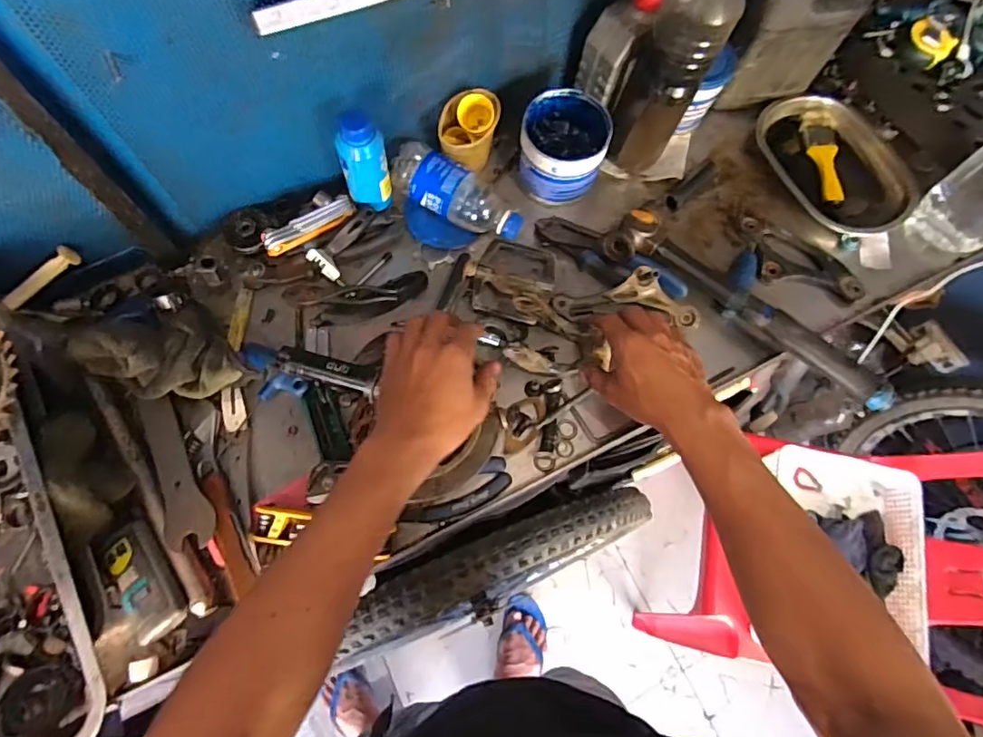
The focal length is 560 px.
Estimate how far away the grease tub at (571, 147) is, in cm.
67.5
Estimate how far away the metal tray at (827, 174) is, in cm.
72.5
